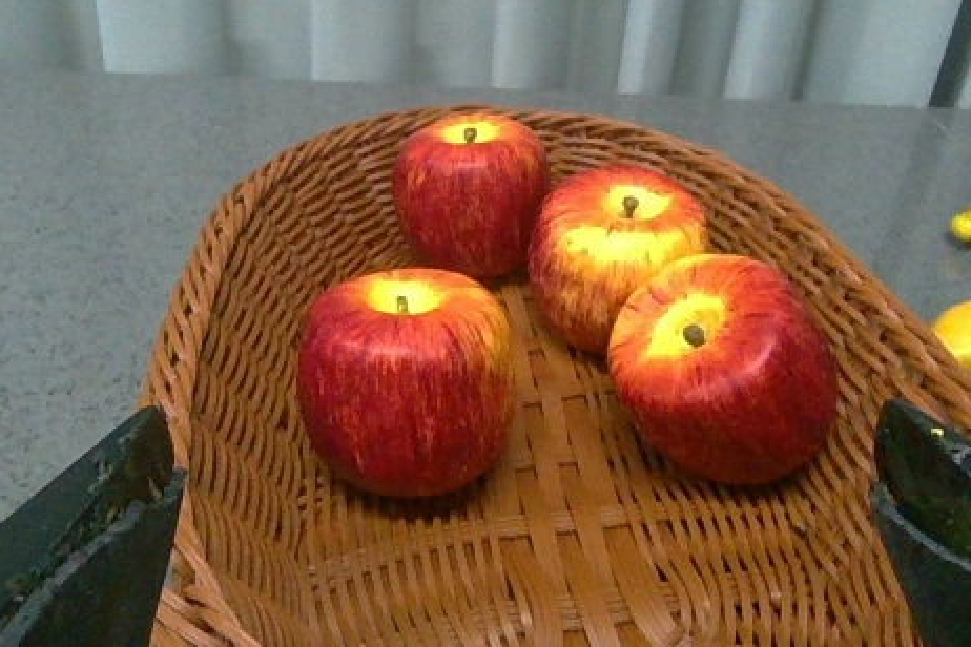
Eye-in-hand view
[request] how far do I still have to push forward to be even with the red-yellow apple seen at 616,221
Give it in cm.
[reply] About 19.6 cm
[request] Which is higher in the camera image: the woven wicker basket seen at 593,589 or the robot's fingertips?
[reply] The robot's fingertips
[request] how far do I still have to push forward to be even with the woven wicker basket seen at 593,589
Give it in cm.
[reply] About 8.4 cm
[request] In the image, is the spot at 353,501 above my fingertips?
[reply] No
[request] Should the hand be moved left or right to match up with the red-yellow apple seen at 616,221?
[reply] Right
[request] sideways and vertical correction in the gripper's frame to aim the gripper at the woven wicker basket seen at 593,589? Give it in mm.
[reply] Right: 39 mm / down: 142 mm
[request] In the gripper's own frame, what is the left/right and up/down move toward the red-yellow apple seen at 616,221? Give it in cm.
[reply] Right: 6.0 cm / down: 8.1 cm
